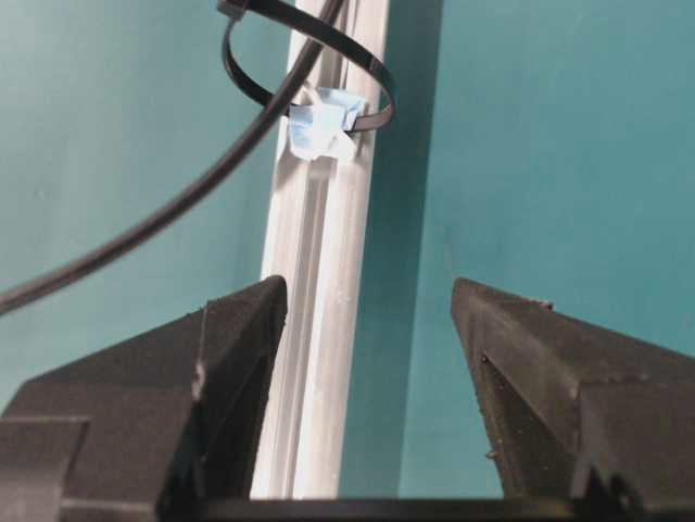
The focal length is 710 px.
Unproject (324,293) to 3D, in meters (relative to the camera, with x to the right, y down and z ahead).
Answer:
(-0.006, 0.006, 0.209)

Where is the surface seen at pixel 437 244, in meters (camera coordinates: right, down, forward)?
(0.031, -0.009, 0.236)

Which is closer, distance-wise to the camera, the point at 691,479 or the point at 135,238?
the point at 691,479

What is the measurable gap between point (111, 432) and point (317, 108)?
141 mm

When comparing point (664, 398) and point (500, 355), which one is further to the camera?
point (500, 355)

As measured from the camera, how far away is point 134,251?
0.231 metres

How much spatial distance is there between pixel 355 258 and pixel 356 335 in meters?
0.032

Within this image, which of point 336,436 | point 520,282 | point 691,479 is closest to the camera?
point 691,479

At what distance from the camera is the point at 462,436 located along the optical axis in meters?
0.226

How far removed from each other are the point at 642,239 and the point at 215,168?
146mm

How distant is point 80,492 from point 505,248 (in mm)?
183

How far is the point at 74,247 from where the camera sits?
230 mm

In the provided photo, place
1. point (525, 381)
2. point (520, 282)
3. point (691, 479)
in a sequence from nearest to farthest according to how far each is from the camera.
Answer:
point (691, 479)
point (525, 381)
point (520, 282)

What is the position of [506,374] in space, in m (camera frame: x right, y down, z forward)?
(0.028, 0.018, 0.120)

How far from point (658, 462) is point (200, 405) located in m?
0.054

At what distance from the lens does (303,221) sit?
21.2 centimetres

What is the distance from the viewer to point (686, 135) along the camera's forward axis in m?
0.248

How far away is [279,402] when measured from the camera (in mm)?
207

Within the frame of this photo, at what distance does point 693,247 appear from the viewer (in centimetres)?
24.1

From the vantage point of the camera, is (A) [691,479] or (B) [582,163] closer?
(A) [691,479]

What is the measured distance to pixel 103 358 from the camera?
0.098 meters

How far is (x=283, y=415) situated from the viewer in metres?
0.206

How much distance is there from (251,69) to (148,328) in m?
0.095
